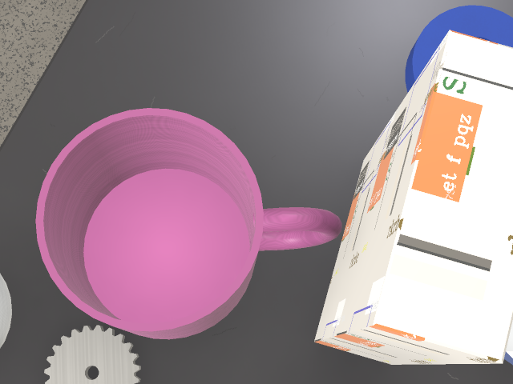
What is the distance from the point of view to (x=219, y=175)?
41.7 cm

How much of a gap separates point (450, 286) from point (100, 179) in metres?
0.203

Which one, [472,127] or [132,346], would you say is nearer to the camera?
[472,127]

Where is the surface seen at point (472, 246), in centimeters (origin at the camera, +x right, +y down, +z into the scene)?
(6.5, 1.7, 26.2)

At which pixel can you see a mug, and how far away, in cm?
(161, 223), 43.8 cm

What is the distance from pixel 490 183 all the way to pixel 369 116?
19.5 cm

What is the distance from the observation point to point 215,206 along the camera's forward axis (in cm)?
44.1

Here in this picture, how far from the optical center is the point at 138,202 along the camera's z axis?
1.444 ft

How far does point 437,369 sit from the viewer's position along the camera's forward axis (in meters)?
0.433

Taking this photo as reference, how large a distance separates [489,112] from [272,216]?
11.3 cm

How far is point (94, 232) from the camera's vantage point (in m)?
0.436

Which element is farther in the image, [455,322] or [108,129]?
[108,129]

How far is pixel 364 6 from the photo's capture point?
46.9cm

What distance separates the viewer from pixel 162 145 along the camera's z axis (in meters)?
0.397

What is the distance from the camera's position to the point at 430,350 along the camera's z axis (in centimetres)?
28.5

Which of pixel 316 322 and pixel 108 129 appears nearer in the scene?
pixel 108 129

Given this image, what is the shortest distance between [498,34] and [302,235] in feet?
0.495

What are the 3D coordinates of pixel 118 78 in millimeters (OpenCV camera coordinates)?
(-73, -60, 457)
